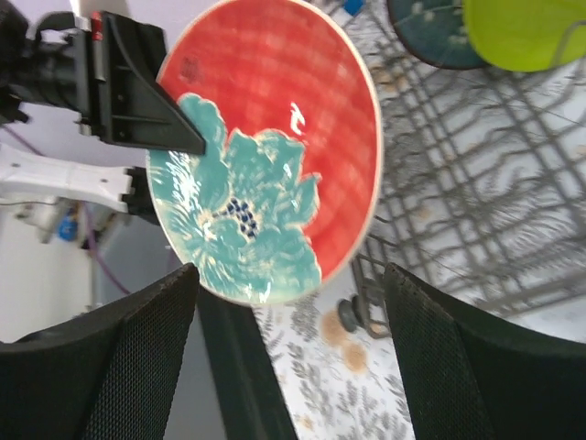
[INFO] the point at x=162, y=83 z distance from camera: 29.1 cm
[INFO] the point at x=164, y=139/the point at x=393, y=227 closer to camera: the point at x=164, y=139
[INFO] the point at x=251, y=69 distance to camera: 25.7 cm
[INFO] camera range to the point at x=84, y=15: 27.0 cm
